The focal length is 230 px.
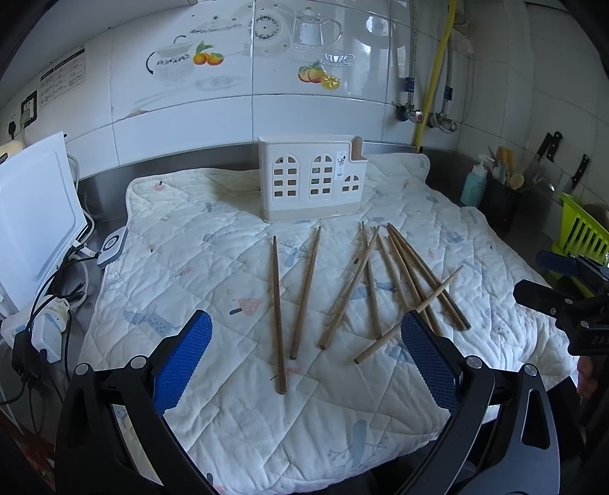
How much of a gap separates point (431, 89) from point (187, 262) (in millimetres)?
689

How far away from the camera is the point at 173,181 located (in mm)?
429

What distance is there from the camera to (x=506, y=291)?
0.272 meters

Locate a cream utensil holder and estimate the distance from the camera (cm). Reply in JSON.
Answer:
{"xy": [312, 179], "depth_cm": 37.9}

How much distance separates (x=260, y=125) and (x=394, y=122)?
35.0cm

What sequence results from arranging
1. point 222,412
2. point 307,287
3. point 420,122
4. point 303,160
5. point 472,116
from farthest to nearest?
point 472,116, point 420,122, point 303,160, point 307,287, point 222,412

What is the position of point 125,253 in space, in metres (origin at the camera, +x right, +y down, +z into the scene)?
(-0.307, 0.012, 0.310)

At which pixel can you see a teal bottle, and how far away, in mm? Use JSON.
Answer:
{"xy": [474, 185], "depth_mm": 514}

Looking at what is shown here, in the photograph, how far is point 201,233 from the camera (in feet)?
1.208

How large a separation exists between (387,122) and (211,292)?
0.565 meters

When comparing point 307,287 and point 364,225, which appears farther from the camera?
point 364,225

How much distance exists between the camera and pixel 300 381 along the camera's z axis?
0.616 ft

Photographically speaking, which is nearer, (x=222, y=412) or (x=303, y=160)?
(x=222, y=412)

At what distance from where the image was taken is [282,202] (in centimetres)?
39.1

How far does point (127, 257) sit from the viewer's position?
0.302 metres

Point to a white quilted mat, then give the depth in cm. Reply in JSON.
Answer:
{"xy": [213, 267], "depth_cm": 30.5}

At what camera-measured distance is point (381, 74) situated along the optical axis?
0.443 meters

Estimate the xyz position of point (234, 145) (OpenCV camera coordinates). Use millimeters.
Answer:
(-155, -216, 451)

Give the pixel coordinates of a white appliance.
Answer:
(34, 213)

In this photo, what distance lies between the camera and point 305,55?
383 mm

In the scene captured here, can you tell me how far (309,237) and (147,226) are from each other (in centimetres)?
32.0

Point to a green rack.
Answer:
[582, 232]
